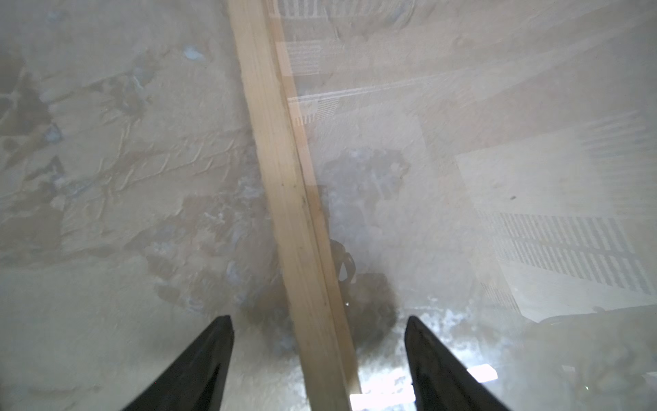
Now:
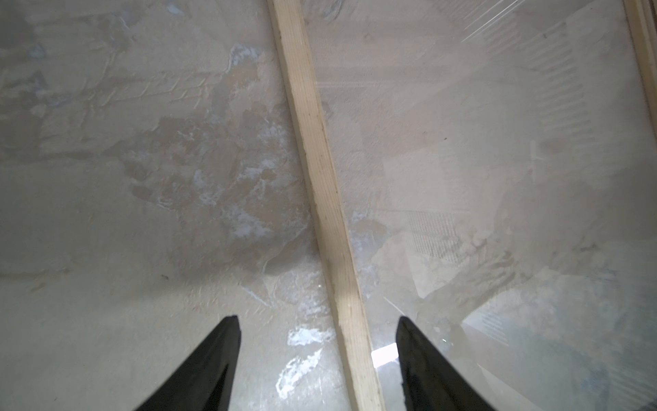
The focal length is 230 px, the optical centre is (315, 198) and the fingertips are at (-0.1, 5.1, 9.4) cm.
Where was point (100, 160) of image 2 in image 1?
[122, 257]
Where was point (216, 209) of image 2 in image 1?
[255, 312]
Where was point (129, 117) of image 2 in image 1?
[149, 200]
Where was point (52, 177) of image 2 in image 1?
[76, 279]
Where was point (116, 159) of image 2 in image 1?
[139, 253]
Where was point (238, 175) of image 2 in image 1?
[281, 265]
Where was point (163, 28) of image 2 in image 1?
[181, 81]
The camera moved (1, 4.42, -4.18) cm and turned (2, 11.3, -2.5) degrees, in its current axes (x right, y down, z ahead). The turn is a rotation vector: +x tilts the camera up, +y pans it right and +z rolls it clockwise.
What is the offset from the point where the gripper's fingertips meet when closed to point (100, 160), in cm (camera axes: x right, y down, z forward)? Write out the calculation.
Match in image 1: (122, 257)
Lens distortion: small
Corrected for the turn = (122, 257) rotated by (-2, -11.3, 2.5) degrees = (22, 269)
Disparity in y = 269 - 160 = 109 px
Pixels from centre = 269 - 198 = 71 px
Depth = (focal length * move down - pixels from centre * move ahead) / disparity = (230 * 4.42 - 71 * (-4.18)) / 109 = (1016.6 - (-296.78)) / 109 = 1313.38 / 109 = 12.0 cm
Right of the camera ≈ -11.3 cm
Down from the camera ≈ -1.8 cm
Offset = (right, down, depth) - fingertips = (-11.3, -1.8, 12.0) - (-0.1, 5.1, 9.4) = (-11.2, -6.9, 2.6) cm
Would the fingertips close on that exact spot? no
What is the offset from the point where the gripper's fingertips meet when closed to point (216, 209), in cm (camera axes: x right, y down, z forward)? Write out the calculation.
Match in image 1: (255, 312)
Lens distortion: small
Corrected for the turn = (255, 312) rotated by (-2, -11.3, 2.5) degrees = (196, 328)
Disparity in y = 328 - 209 = 119 px
Pixels from centre = 328 - 198 = 130 px
Depth = (focal length * move down - pixels from centre * move ahead) / disparity = (230 * 4.42 - 130 * (-4.18)) / 119 = (1016.6 - (-543.4)) / 119 = 1560 / 119 = 13.1 cm
Right of the camera = (x - centre x) * depth / focal length = (216 - 315) * 13.1 / 230 = -5.6 cm
Down from the camera = (y - centre y) * depth / focal length = (209 - 198) * 13.1 / 230 = 0.6 cm
Offset = (right, down, depth) - fingertips = (-5.6, 0.6, 13.1) - (-0.1, 5.1, 9.4) = (-5.5, -4.5, 3.7) cm
Would the fingertips close on that exact spot? no
